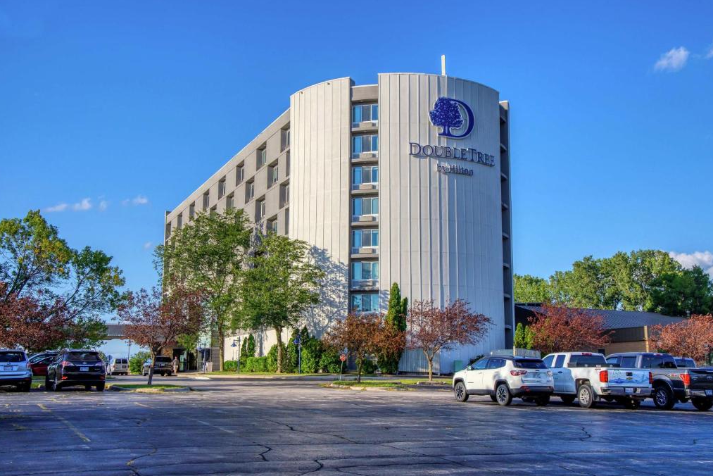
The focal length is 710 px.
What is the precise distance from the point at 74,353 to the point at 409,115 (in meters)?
36.3

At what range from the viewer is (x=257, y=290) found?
5870 cm

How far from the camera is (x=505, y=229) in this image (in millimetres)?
68022

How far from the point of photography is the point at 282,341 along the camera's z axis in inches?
2467

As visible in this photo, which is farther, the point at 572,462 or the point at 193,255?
the point at 193,255

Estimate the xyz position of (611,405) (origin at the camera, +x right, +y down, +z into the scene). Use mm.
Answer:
(9449, 6225, 26230)

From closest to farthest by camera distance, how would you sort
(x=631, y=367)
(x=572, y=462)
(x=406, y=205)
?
(x=572, y=462), (x=631, y=367), (x=406, y=205)

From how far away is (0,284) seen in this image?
4712 centimetres

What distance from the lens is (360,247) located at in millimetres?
60563

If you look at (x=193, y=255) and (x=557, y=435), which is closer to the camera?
(x=557, y=435)

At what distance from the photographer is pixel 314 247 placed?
61.9 metres

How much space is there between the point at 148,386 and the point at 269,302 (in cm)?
2304

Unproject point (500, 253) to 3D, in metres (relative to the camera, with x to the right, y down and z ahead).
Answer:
(12.98, 1.42, 63.61)

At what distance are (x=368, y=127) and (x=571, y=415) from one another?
142 feet

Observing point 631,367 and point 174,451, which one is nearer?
point 174,451

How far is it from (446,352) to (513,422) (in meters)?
40.1

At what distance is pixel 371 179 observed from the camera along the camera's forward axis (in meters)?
60.9

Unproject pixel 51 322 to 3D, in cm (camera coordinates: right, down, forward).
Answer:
(-1974, 543, 4566)

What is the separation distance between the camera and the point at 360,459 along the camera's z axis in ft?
36.5

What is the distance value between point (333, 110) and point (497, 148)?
1528 centimetres

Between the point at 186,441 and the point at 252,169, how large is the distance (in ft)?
217

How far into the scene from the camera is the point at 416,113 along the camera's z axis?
6039 cm

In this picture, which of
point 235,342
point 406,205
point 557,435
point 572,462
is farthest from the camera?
point 235,342
